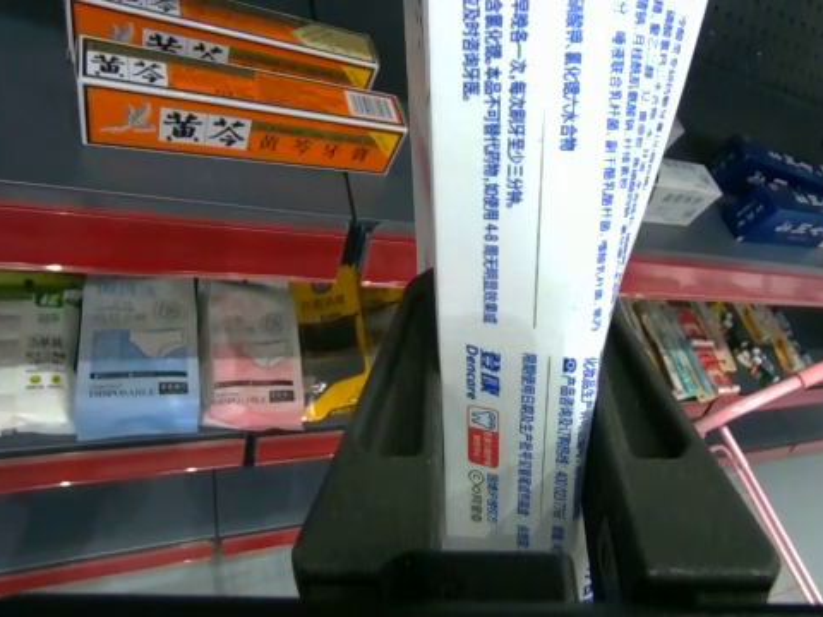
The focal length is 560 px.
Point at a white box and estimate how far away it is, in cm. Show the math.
Location: (688, 191)
Endpoints: (679, 225), (688, 164)
Size in the image = √((688 - 679)² + (225 - 164)²) = 62 px
Real size ≈ 5.9 cm
Depth = focal length · real size / size in the image = 560 · 5.9 / 62 = 53.3 cm
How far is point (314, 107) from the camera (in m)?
0.355
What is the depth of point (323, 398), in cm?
72.2
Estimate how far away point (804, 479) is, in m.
1.783
